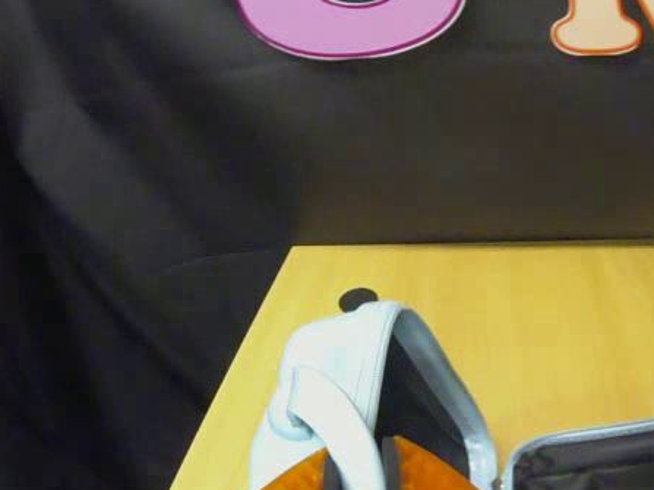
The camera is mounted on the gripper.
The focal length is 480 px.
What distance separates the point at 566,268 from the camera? About 0.602m from the camera.
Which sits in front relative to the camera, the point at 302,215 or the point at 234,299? The point at 302,215 sits closer.
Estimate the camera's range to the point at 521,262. Roughly 0.634m from the viewpoint.
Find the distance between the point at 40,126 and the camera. It's about 0.701m away.
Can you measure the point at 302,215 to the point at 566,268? Estimated: 0.409m.
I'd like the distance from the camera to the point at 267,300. The point at 267,300 sits about 0.673m away.
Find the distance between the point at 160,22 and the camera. It's 0.554m away.
